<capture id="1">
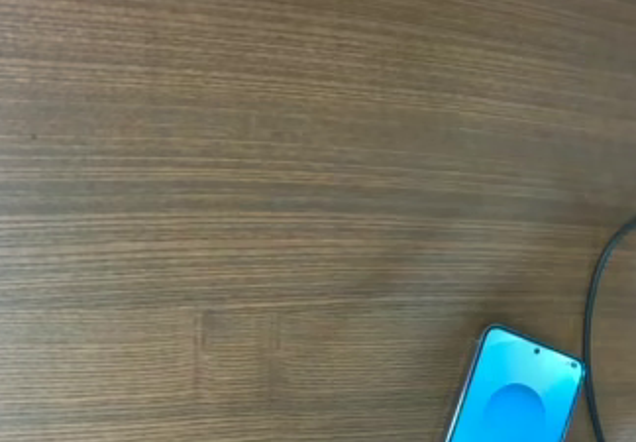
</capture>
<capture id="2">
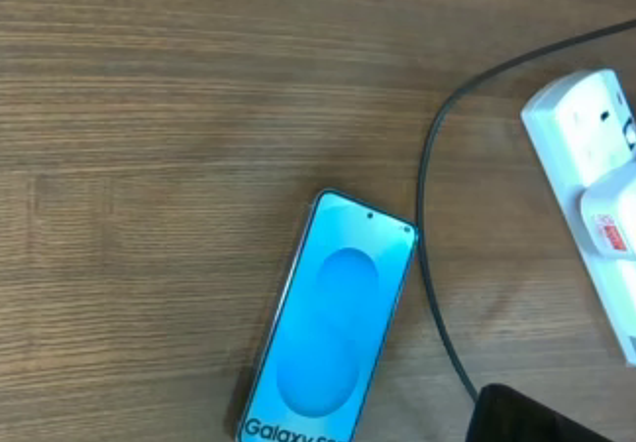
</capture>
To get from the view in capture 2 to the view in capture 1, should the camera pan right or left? Left
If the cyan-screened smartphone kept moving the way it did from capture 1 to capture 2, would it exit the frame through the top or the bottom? The top
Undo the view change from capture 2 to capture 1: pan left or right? Right
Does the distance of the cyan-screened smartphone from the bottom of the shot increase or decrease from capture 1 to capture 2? Increase
